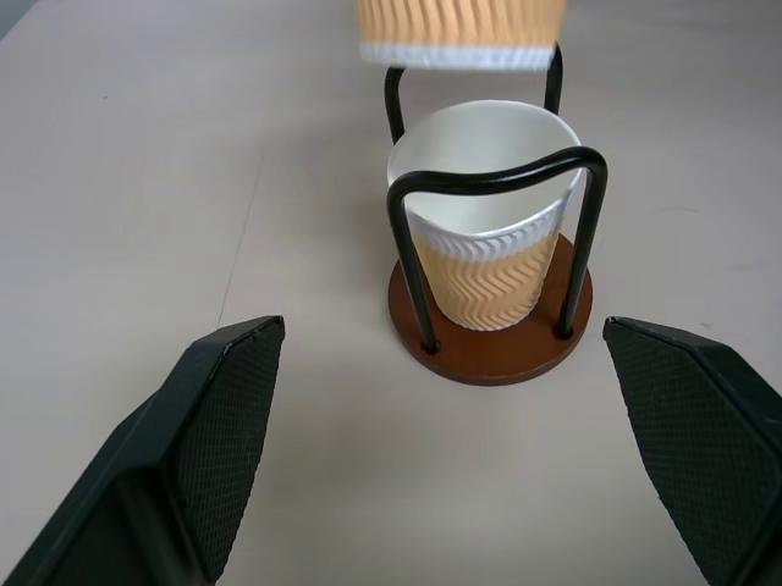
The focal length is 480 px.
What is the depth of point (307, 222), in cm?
30.7
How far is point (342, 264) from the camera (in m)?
0.282
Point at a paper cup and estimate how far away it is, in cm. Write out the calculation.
Position in the image: (406, 33)
Endpoints: (361, 34), (559, 34)
Size in pixels = 559 - 361 = 198 px
Physical size ≈ 5.0 cm
Depth = focal length × physical size / size in pixels = 480 × 5.0 / 198 = 12.1 cm
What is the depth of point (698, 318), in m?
0.228
